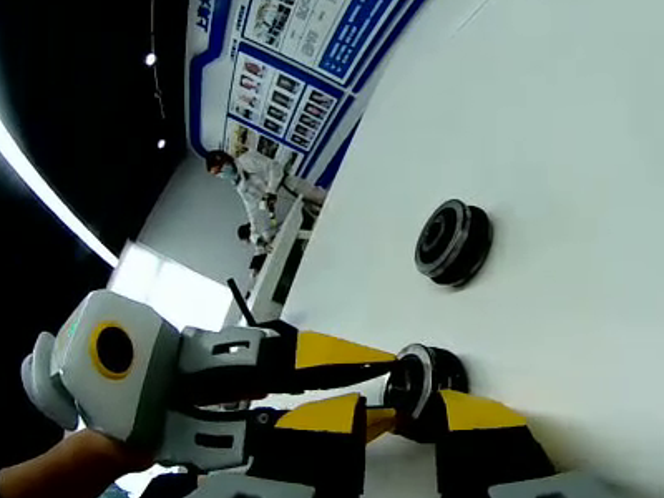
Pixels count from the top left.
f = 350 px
The point at (558, 253) lies at roughly 10.8 cm from the camera.
Depth comparison of the point at (322, 251) and the point at (659, 392): the farther is the point at (322, 251).
The actual distance between the point at (163, 254) and the point at (312, 160) is close to 227.9 cm.
The camera's distance to the point at (145, 221) comes out to 422.4 cm.
The range from the camera to the point at (163, 254) is 420.2 cm.
The point at (540, 75) appears at a camera distance of 16.1 cm.
In this image, the depth of the point at (312, 160) is roughly 386.5 cm.
The actual distance between the point at (540, 75) and the point at (145, 221) is close to 485.2 cm.
